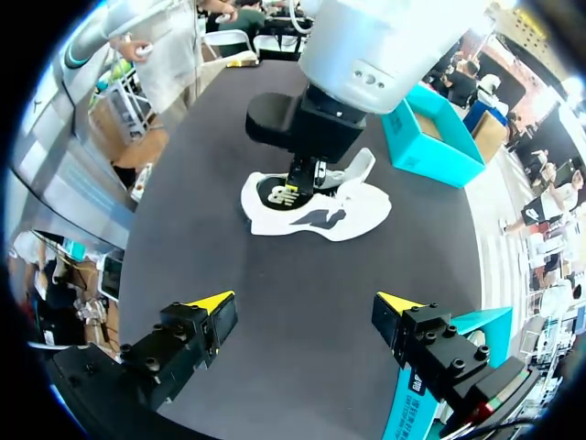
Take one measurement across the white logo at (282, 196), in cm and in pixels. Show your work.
Real size ≈ 3.9 cm
Edge pixels: (272, 192), (293, 202)
Size in pixels = sqrt((293 - 272)^2 + (202 - 192)^2) = 23 px
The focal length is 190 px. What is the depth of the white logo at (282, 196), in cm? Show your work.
Distance from the camera = focal length * real size / size in pixels = 190 * 3.9 / 23 = 32.2 cm
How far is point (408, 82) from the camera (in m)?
0.097
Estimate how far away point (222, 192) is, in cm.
38.3
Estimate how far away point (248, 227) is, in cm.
36.6
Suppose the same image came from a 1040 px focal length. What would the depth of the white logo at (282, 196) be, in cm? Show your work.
Distance from the camera = focal length * real size / size in pixels = 1040 * 3.9 / 23 = 176.3 cm
